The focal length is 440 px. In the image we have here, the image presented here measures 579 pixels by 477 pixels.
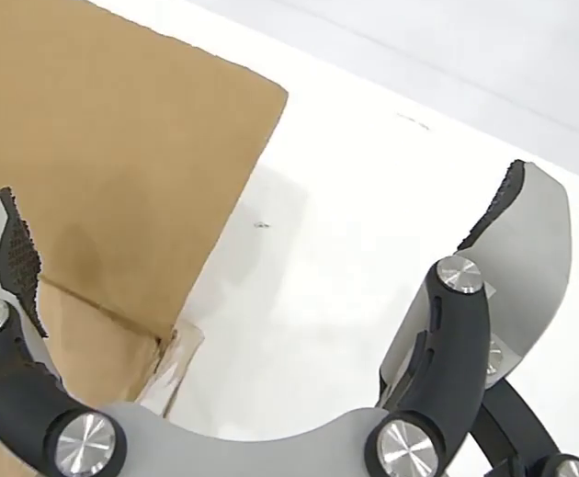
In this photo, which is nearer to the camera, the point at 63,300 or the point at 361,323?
the point at 63,300

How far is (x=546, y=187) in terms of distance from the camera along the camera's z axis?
0.10 metres

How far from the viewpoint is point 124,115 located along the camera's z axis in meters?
0.16

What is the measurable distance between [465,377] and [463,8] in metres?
1.39

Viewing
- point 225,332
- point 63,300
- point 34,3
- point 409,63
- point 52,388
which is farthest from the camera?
point 409,63

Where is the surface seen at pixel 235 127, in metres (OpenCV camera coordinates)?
(-0.025, -0.042, 0.170)

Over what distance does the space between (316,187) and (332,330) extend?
0.318ft

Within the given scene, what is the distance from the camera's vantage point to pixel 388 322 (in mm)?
312

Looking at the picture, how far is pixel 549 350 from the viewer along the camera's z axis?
319 mm

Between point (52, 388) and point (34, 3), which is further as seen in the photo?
point (34, 3)

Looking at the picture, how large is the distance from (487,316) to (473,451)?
257 millimetres

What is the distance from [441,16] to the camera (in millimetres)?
1187

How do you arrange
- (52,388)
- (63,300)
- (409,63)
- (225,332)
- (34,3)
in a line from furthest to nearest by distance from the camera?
(409,63)
(225,332)
(34,3)
(63,300)
(52,388)

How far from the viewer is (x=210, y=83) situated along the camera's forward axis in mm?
176

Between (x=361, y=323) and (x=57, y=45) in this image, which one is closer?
(x=57, y=45)

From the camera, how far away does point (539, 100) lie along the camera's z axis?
45.49 inches

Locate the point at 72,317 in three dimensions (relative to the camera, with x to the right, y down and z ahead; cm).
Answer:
(-6.8, 2.5, 13.7)

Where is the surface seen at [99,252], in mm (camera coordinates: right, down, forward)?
(-64, 6, 144)

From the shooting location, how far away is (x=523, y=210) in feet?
0.30

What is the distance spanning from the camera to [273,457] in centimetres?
6.6

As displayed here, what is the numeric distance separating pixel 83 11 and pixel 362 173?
217 mm

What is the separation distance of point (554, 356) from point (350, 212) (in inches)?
6.53

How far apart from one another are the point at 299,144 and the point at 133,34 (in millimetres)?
171
